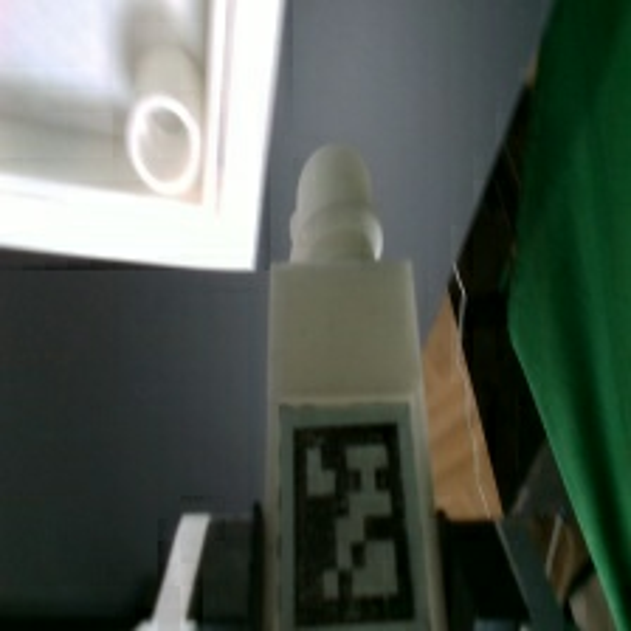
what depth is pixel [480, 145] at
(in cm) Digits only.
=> 27.2
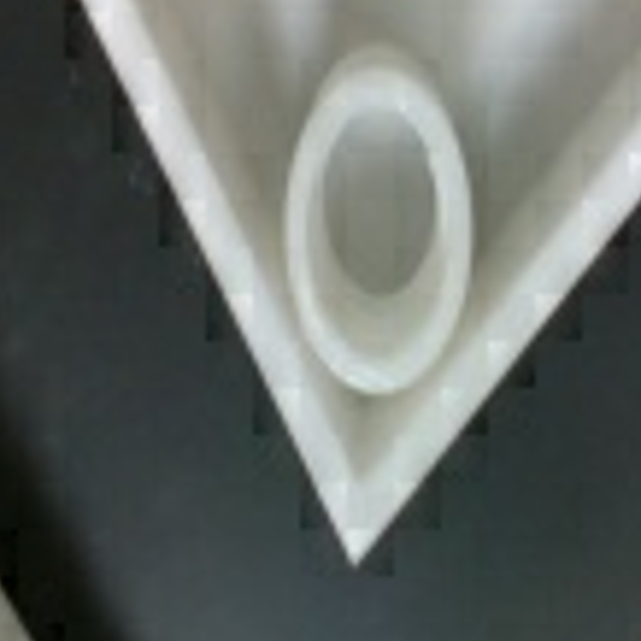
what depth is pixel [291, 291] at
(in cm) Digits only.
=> 17.1
